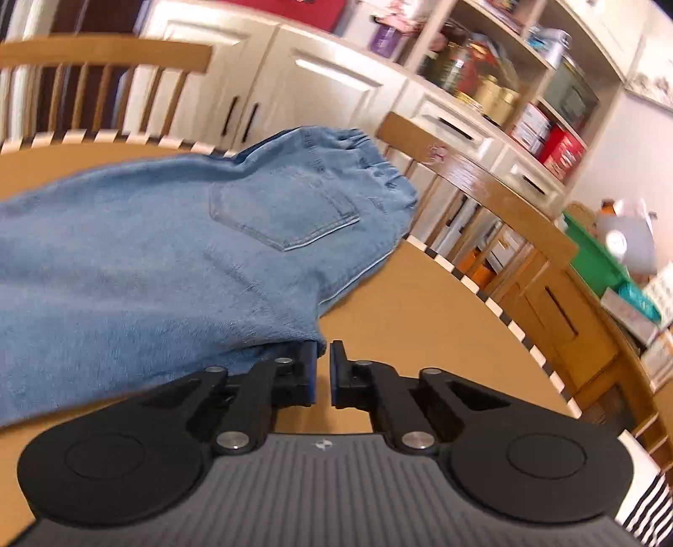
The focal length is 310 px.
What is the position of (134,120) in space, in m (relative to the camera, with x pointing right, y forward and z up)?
(-0.644, 0.820, 0.513)

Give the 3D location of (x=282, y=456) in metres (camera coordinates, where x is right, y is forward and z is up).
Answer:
(-0.009, 0.055, -0.037)

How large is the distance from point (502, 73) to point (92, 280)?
1.27 metres

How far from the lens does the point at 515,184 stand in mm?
1011

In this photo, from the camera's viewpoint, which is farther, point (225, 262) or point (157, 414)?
point (225, 262)

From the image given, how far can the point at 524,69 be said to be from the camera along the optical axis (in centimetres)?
82.5

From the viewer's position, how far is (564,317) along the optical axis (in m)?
0.61

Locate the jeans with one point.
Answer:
(168, 261)

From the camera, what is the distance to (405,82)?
2.651ft

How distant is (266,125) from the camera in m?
0.89

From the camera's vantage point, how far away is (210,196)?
0.24 m

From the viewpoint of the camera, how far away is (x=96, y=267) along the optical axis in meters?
0.14

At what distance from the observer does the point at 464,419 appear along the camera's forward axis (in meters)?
0.06

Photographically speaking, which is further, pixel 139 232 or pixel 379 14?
pixel 379 14

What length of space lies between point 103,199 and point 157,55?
402 millimetres

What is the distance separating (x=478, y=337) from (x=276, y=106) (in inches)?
33.62

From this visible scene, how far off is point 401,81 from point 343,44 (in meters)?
0.21

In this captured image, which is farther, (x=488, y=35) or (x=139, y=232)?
(x=488, y=35)
